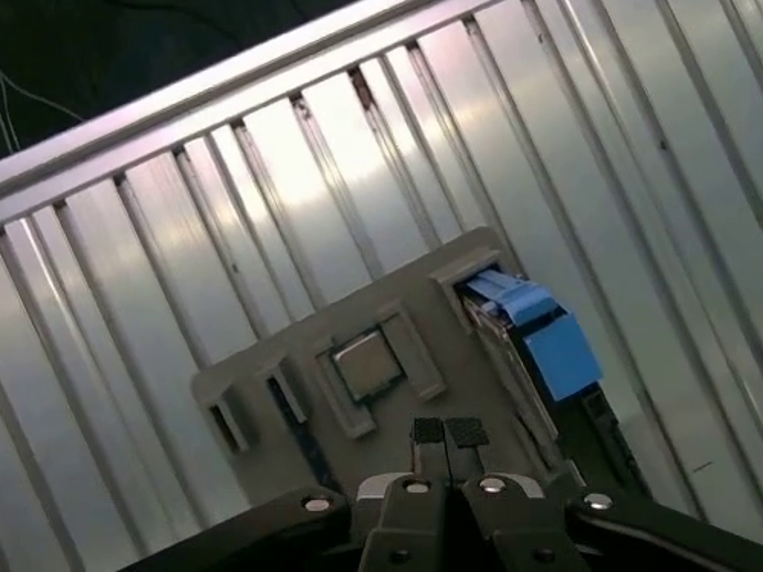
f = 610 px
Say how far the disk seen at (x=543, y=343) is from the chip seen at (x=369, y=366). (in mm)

162

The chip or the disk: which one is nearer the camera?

disk

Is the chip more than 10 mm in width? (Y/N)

Y

